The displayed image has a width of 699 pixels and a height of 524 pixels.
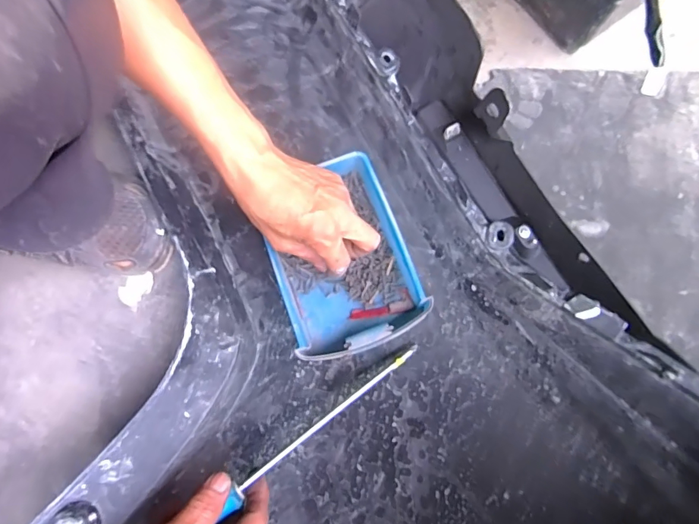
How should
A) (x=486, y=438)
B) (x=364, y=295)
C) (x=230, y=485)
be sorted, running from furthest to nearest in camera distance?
(x=364, y=295) → (x=486, y=438) → (x=230, y=485)

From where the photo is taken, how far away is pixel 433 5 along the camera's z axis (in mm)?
429

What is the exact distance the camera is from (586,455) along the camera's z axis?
0.379 meters

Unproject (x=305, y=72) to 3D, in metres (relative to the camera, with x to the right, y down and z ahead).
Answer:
(-0.052, -0.228, 0.534)

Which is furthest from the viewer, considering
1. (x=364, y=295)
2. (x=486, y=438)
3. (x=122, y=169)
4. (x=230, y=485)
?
(x=122, y=169)

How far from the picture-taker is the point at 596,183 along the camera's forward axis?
0.502 metres

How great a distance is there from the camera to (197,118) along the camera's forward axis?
350 millimetres

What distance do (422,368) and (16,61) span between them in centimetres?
38.2

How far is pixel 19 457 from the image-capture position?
481mm

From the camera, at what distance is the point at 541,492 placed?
0.367m

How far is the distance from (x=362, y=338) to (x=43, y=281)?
1.228ft

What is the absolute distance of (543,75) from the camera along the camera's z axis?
1.732ft

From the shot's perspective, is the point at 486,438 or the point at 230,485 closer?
the point at 230,485

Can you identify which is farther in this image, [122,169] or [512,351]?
[122,169]

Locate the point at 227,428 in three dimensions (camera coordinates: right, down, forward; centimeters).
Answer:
(-12.2, 16.6, 44.5)

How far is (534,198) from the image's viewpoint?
43.1 centimetres

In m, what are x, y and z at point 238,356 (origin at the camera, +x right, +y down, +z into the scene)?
(-0.108, 0.092, 0.430)

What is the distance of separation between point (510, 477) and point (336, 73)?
461 millimetres

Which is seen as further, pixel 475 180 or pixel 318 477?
pixel 475 180

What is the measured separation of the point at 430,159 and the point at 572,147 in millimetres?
179

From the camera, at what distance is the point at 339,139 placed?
0.515m

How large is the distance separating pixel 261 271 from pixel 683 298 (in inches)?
18.01

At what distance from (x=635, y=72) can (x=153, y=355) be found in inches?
25.09
